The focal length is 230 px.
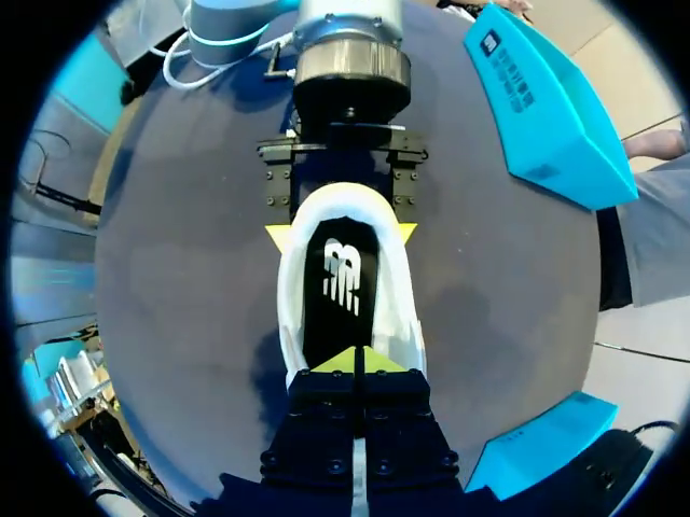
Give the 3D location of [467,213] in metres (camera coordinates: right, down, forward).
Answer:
(0.125, -0.059, 0.240)

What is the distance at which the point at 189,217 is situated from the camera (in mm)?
200

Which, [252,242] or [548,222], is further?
[548,222]

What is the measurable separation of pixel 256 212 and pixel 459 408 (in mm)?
336

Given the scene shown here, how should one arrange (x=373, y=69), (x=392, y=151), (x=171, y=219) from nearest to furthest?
(x=373, y=69)
(x=392, y=151)
(x=171, y=219)

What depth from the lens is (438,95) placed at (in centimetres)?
24.5

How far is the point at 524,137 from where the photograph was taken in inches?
8.13

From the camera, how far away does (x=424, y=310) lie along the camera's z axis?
0.228m

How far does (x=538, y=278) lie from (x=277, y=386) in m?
0.364

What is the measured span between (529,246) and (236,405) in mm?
428

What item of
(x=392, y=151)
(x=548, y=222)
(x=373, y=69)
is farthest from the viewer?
(x=548, y=222)

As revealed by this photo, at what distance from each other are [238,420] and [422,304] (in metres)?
0.258

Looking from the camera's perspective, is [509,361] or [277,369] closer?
[277,369]

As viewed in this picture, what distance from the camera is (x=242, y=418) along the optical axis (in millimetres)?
197

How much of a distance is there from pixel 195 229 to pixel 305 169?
0.140 metres

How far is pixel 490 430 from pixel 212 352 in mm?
395

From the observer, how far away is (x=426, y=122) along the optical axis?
9.44 inches

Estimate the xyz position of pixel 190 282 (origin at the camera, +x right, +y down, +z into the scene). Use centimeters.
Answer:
(-18.6, 2.0, 19.8)

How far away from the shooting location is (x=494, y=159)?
0.251 meters

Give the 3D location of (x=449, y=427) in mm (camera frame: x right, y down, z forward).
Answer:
(117, 215, 227)

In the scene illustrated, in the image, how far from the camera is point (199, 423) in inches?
7.35

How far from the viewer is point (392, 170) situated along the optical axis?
169 millimetres

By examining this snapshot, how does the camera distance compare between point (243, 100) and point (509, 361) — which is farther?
point (509, 361)
